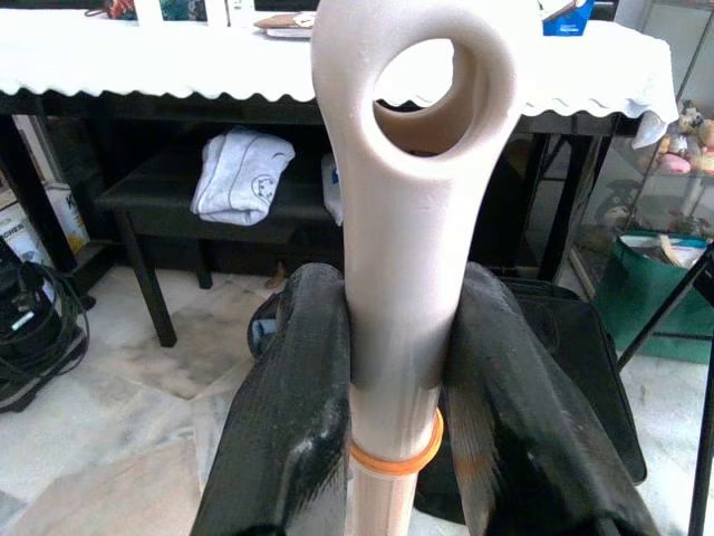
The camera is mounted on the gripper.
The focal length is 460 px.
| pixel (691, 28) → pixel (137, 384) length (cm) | 151 |
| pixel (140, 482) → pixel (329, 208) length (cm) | 66 |
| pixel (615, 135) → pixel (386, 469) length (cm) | 88 |
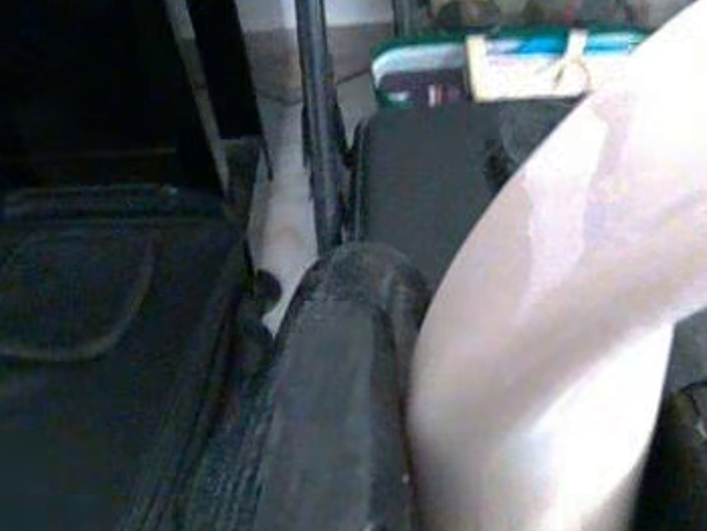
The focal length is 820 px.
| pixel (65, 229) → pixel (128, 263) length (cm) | 11 |
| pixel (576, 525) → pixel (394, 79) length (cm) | 97 |
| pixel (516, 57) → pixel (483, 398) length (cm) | 98 |
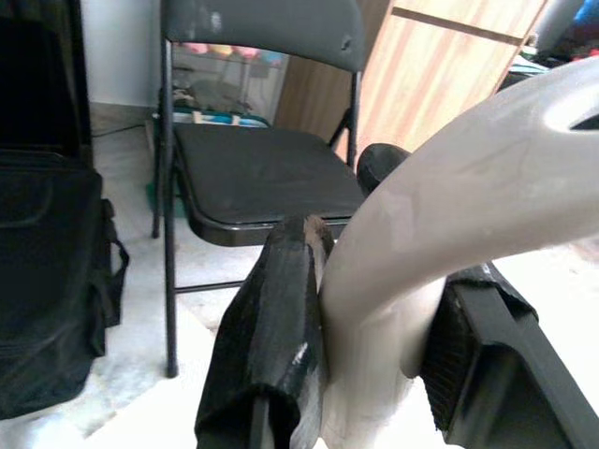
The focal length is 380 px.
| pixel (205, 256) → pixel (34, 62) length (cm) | 59 |
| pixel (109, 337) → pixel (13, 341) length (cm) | 29 |
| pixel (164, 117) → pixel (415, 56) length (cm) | 69 |
